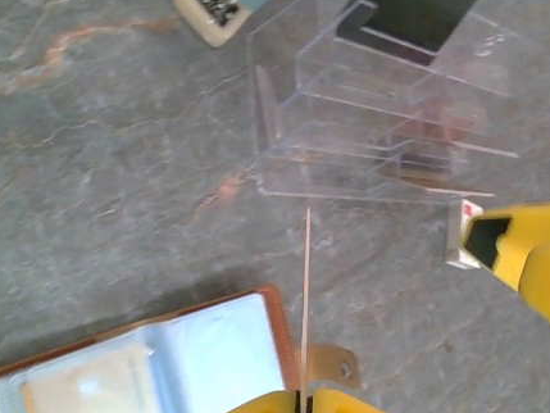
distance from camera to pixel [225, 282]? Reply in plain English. Close to 29.3 cm.
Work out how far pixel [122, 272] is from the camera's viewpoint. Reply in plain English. It's roughly 25.8 cm from the lens.
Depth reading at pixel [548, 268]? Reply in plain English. It's 12.3 cm away.
